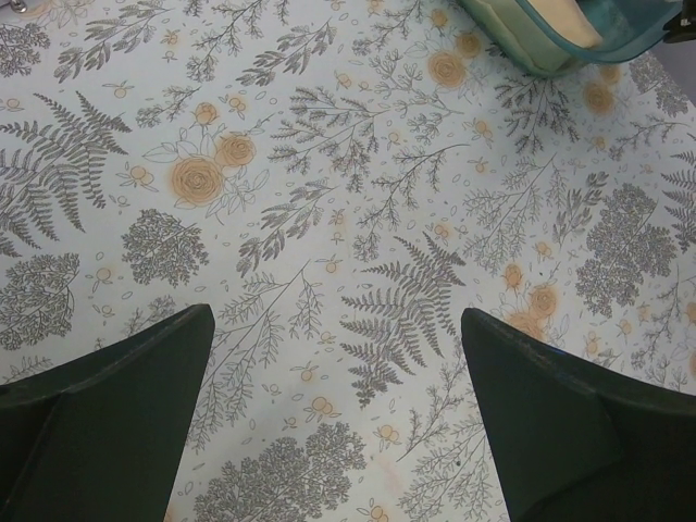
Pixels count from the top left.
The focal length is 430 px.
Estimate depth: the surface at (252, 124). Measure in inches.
14.0
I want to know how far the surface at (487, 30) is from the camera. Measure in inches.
16.8
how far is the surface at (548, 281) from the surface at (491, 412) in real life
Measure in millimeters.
324
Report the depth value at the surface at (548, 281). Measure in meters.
0.404
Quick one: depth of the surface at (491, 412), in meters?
0.121
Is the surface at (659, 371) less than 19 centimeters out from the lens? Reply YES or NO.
NO
